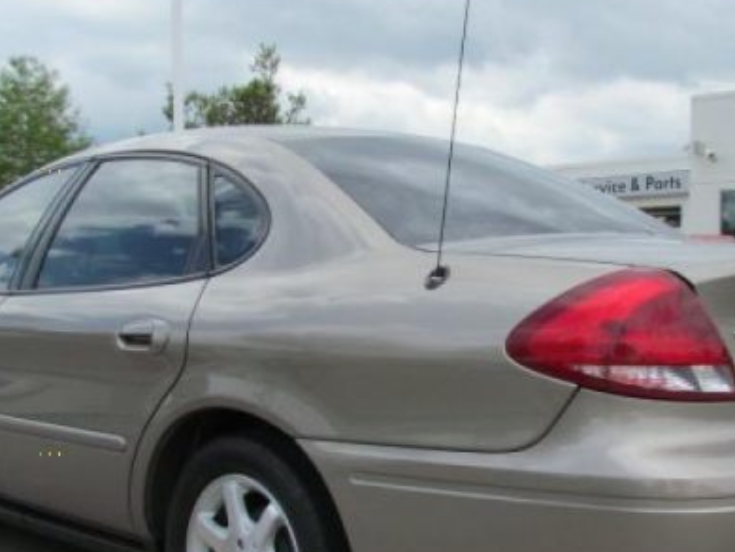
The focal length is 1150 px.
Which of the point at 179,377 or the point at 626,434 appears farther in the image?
the point at 179,377

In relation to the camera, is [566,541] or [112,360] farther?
[112,360]

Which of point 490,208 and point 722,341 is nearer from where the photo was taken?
point 722,341

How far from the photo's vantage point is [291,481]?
272cm

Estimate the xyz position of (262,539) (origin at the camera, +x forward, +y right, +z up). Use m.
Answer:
(2.82, -0.26, -0.65)

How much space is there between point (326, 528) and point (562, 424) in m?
0.66

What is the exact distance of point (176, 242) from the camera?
11.1 feet

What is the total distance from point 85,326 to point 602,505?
1.76 meters

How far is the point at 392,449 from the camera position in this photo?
2.53 metres

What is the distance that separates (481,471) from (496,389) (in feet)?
0.58

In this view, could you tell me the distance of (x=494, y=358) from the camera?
2.42m

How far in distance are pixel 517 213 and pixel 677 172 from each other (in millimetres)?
27171

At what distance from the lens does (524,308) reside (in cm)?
244

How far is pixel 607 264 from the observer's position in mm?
2521

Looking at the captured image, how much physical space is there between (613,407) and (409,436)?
0.46 metres

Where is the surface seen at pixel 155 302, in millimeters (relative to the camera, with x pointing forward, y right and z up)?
(3232, -588, -76)

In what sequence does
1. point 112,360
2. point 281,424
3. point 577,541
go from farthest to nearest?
point 112,360
point 281,424
point 577,541

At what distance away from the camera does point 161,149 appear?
3.65 meters

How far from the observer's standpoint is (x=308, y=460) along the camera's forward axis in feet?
9.00

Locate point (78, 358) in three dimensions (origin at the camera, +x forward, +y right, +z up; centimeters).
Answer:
(341, -85, -25)

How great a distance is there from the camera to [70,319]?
3.49 m

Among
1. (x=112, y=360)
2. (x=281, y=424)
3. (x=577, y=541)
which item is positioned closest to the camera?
(x=577, y=541)

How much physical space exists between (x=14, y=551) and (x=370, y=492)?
2.34 metres
